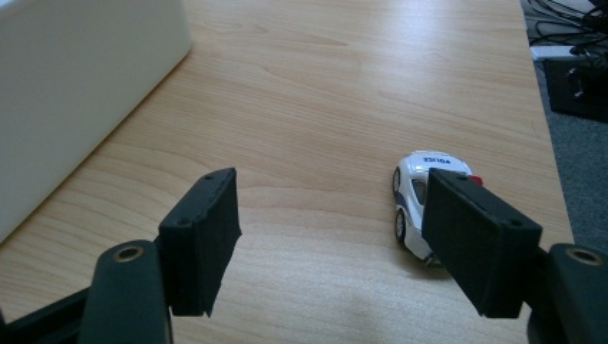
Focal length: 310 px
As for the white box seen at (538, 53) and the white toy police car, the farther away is the white box.
